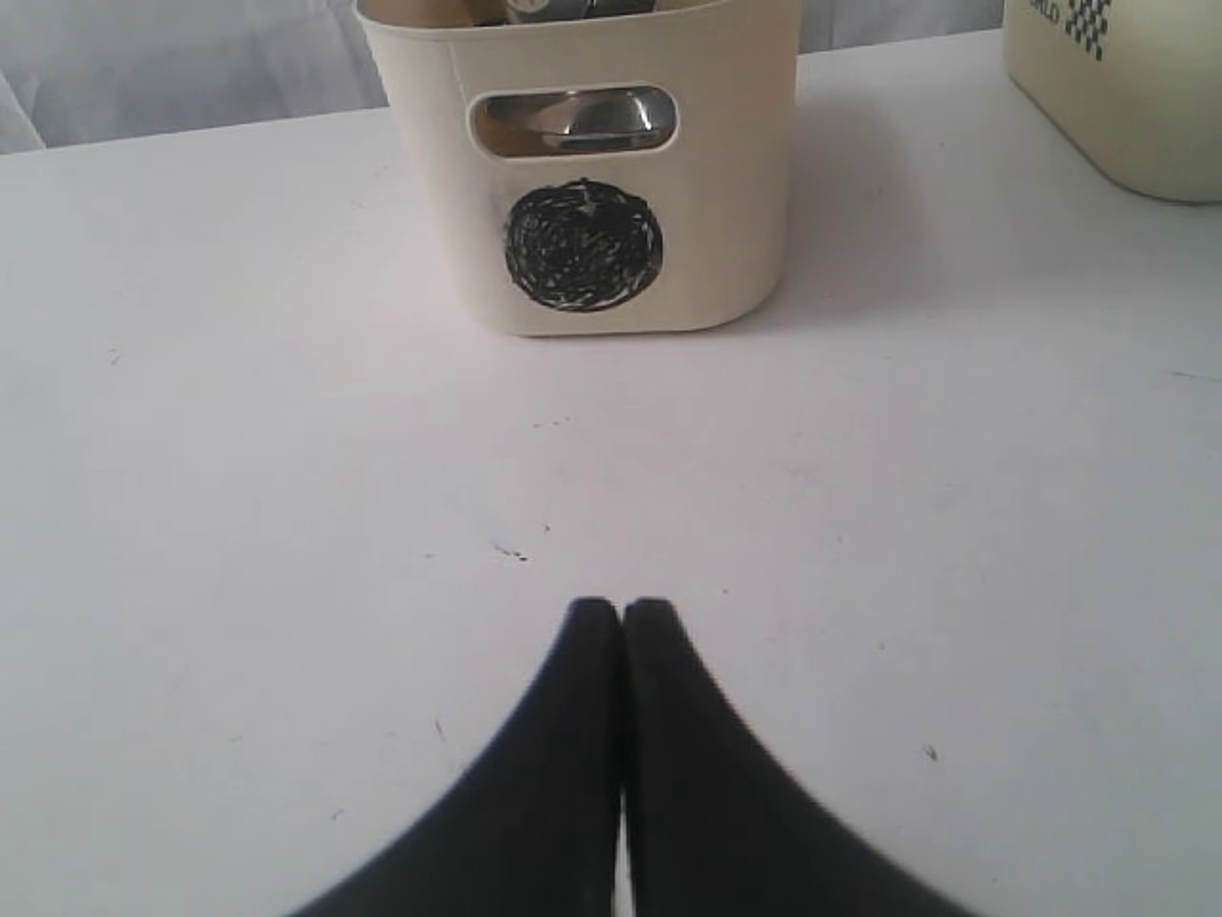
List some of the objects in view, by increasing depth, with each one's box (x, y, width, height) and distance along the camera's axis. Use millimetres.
- metallic object: [474, 86, 204, 73], 372 mm
- beige plastic bin: [359, 0, 441, 336], 383 mm
- beige plastic bin: [1006, 0, 216, 203], 446 mm

